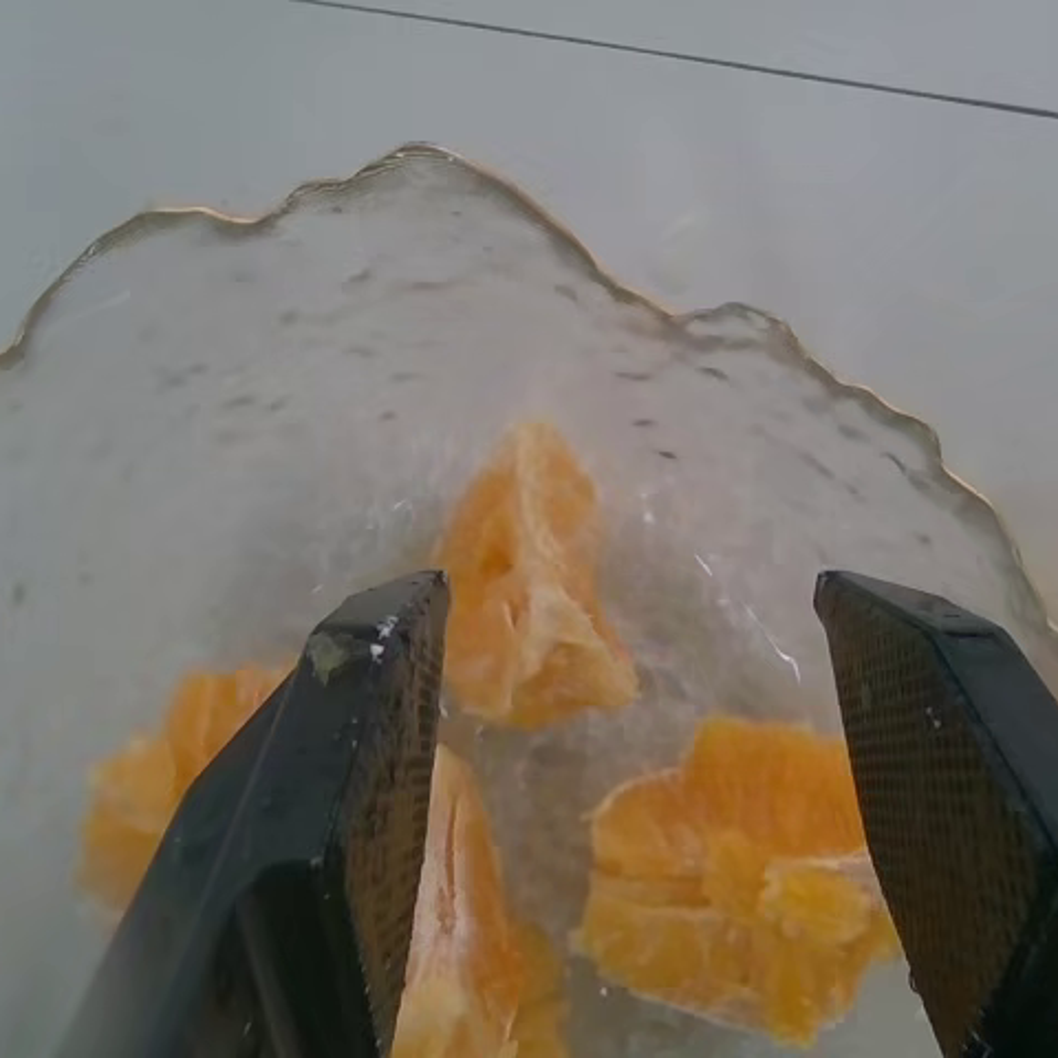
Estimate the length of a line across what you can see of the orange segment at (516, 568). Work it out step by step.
Physical size ~ 4.9 cm
Endpoints: (493, 460), (550, 721)
Size in the image = sqrt((550 - 493)**2 + (721 - 460)**2) = 267 px
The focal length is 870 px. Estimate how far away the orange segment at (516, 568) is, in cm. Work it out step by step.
Distance from the camera = focal length * physical size / size in the image = 870 * 4.9 / 267 = 16.0 cm
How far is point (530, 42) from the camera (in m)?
0.217
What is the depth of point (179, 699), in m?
0.144
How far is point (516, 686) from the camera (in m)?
0.148
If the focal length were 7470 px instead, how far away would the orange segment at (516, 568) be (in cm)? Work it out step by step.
Distance from the camera = focal length * physical size / size in the image = 7470 * 4.9 / 267 = 137.1 cm
